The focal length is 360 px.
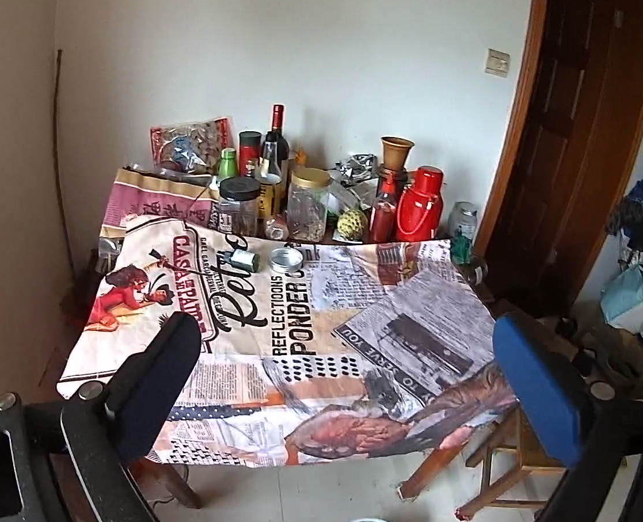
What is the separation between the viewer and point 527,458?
0.650 m

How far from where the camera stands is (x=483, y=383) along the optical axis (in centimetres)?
51.7

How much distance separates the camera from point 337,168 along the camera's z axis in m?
1.039

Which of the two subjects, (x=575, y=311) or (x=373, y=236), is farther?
(x=575, y=311)

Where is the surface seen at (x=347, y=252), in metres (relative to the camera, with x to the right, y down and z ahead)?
(0.061, -0.020, 0.822)

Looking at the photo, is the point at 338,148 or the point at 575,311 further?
the point at 575,311

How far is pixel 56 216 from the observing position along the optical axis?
37.17 inches

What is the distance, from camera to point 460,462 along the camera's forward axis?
107.2 centimetres

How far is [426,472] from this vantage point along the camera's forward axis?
0.830 meters

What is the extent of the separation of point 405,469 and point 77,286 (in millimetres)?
1342

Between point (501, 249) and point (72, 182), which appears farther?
point (501, 249)

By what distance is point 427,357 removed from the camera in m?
0.568

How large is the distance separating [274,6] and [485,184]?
0.945 metres

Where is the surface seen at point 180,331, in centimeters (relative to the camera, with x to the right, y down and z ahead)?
(-4.4, 2.3, 10.3)

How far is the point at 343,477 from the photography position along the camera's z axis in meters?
1.031

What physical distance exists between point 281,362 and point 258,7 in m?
0.887

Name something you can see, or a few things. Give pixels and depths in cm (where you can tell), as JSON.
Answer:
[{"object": "small green bottle", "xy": [241, 259], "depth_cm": 70.2}, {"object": "clay vase", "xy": [396, 156], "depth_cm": 83.4}, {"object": "round metal lid", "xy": [287, 259], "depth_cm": 75.9}, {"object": "red thermos", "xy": [421, 205], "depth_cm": 79.0}, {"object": "printed newspaper-style cloth", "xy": [346, 334], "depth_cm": 60.3}, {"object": "wooden stool", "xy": [507, 455]}]

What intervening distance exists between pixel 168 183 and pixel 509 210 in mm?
2010
